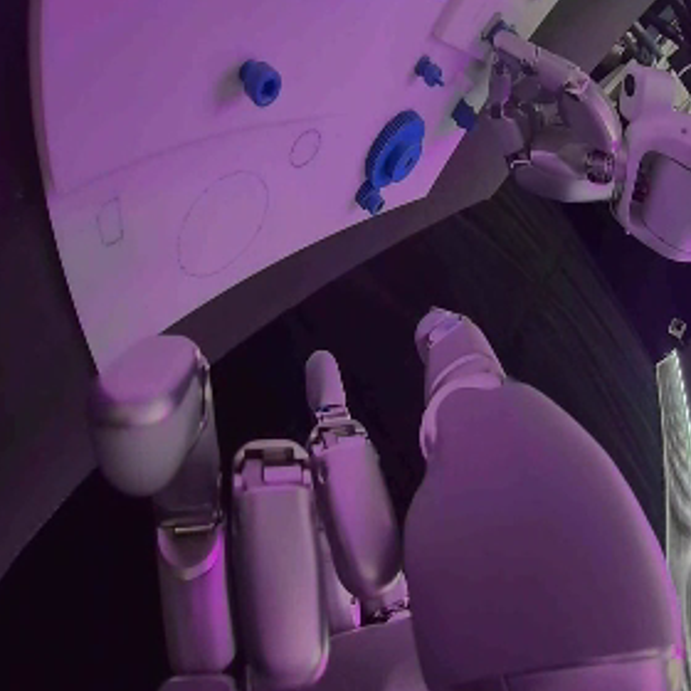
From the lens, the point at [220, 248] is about 0.206m away.
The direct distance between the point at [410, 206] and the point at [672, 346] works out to 2.720m.
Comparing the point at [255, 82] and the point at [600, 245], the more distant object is the point at [600, 245].
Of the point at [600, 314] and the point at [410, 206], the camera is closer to the point at [410, 206].
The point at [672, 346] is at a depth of 1.744m.
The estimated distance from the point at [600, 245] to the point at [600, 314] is 0.471m.
